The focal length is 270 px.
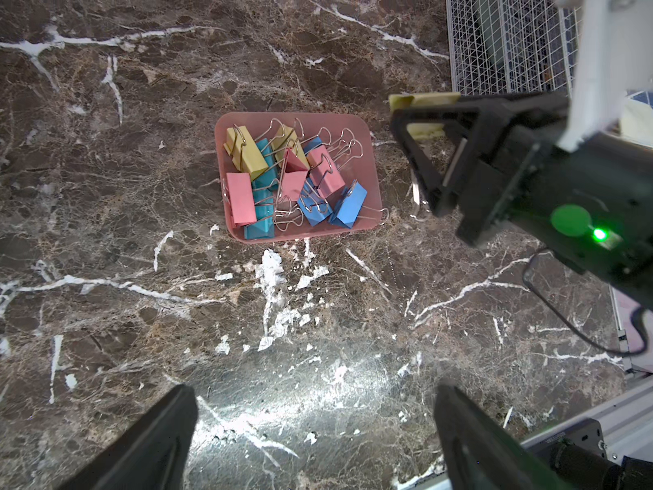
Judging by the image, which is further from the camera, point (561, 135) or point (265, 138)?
point (265, 138)

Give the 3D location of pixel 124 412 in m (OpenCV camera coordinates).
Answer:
(-0.195, 0.151, 0.256)

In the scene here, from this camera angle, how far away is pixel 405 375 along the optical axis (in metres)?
0.367

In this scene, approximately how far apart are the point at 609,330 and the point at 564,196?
577mm

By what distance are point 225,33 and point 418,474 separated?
0.575 m

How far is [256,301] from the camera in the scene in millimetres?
310

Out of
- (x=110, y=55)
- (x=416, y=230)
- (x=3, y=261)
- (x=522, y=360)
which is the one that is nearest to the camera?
(x=3, y=261)

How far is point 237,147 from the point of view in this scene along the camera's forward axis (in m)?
0.294

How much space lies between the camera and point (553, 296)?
0.482m

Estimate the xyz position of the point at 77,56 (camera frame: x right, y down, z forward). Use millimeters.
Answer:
(-259, -184, 273)

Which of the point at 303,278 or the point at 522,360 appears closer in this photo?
the point at 303,278

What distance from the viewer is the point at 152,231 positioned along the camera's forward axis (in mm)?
280

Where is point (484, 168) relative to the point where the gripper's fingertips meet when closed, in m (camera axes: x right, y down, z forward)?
(0.087, -0.088, 0.052)

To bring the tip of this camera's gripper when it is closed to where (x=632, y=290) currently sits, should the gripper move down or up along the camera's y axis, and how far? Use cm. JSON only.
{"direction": "up", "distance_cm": 3.1}

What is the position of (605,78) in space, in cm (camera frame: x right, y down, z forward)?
(12.7, -7.1, 13.0)

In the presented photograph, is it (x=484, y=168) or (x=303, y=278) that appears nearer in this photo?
(x=484, y=168)

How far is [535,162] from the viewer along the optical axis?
0.140 m

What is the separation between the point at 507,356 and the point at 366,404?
24.6 cm

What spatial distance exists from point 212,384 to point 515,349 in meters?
0.443

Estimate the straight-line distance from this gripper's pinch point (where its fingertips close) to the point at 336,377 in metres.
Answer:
0.258

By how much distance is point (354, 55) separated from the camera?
0.394m

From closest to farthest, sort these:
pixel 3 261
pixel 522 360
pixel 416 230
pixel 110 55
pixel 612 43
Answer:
pixel 612 43 < pixel 3 261 < pixel 110 55 < pixel 416 230 < pixel 522 360

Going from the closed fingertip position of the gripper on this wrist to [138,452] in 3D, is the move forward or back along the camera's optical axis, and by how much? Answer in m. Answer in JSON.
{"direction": "back", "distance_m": 0.033}

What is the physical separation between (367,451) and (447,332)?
0.182 m

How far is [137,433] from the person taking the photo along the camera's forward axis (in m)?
0.068

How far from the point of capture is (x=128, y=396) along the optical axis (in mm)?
258

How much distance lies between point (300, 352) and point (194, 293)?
13.5 cm
